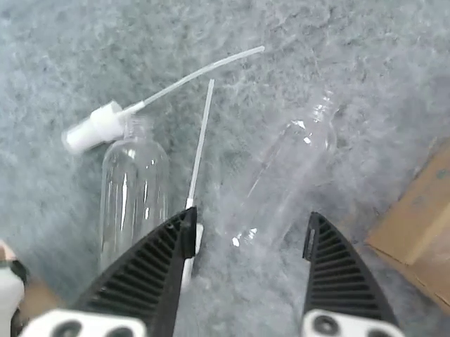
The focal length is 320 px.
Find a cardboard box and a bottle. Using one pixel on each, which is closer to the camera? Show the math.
Cardboard box: at (411, 238), depth ≈ 18.0 cm
Bottle: at (133, 207), depth ≈ 21.4 cm
Compare the depths: 18.0 < 21.4
Closer to the camera: cardboard box
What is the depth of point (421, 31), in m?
0.24
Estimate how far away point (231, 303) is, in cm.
22.5
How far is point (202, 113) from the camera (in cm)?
23.0
